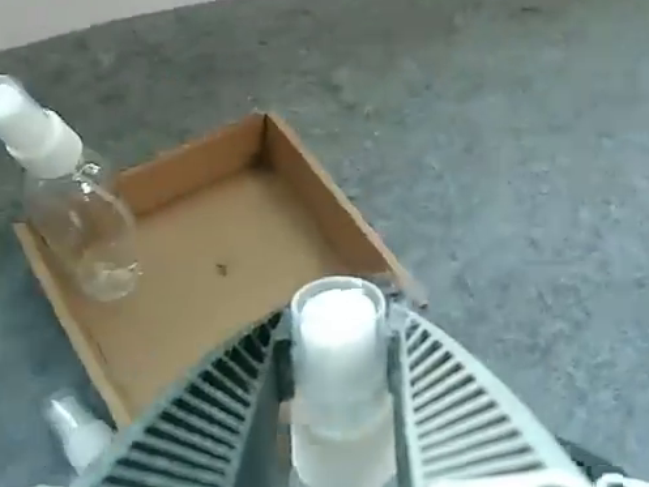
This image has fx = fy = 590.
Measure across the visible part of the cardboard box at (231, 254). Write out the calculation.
True size ≈ 16.0 cm
Edge pixels: (65, 329), (349, 201)
Size in the image = √((349 − 65)² + (329 − 201)²) = 312 px
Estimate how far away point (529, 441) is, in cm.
8.6
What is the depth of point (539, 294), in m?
0.34
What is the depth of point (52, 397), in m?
0.30
